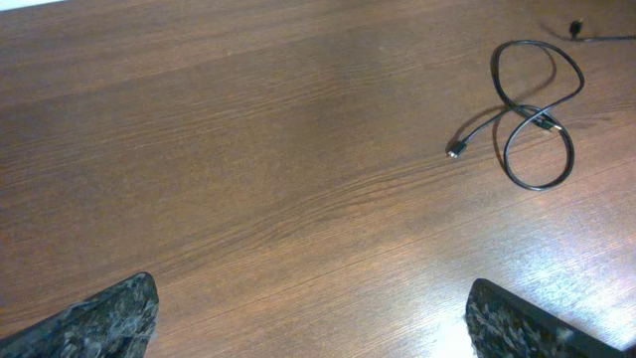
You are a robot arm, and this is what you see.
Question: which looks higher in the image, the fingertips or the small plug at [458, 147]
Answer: The small plug at [458, 147] is higher in the image.

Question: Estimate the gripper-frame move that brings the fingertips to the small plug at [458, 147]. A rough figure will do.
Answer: Move 21 centimetres to the right, 10 centimetres down and 38 centimetres forward.

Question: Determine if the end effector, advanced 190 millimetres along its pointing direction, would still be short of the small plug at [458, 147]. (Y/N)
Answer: Y

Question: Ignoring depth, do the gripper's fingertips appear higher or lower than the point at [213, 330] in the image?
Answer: The gripper's fingertips are higher in the image.

